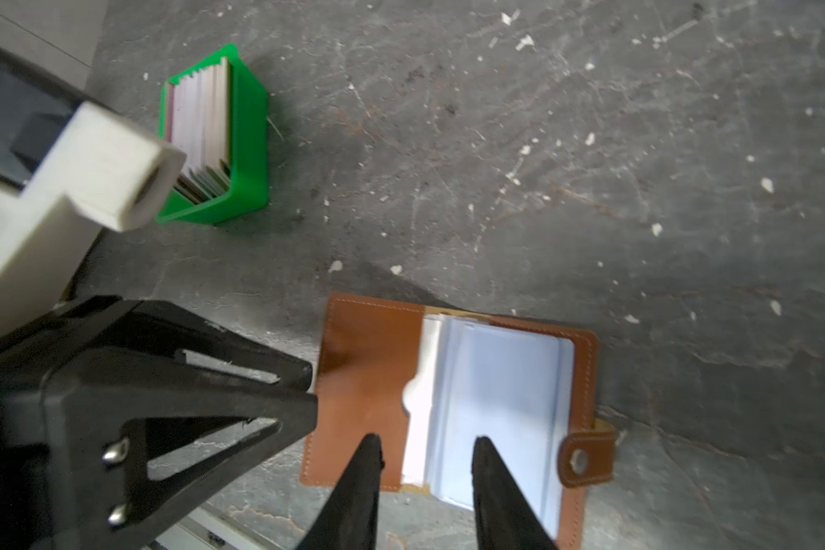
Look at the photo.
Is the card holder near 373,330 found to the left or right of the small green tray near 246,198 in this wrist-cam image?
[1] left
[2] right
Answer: 2
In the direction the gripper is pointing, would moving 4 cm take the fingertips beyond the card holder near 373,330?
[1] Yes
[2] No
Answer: 2
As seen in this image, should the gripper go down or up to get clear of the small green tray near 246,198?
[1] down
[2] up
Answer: 1
